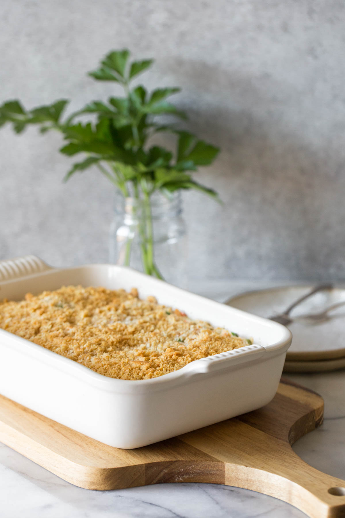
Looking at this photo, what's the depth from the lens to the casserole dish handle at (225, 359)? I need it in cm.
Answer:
80.5
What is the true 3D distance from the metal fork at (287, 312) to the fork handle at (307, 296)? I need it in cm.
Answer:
4.4
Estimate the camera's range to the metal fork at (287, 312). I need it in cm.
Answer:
113.8
